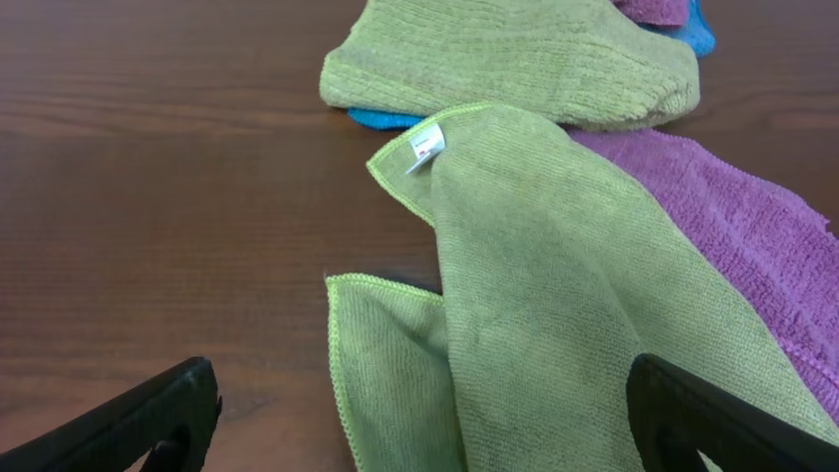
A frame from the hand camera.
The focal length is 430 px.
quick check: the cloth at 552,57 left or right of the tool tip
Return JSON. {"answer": "right"}
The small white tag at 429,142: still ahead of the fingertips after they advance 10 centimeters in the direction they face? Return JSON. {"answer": true}
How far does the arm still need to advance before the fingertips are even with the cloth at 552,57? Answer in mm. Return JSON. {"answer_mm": 207}
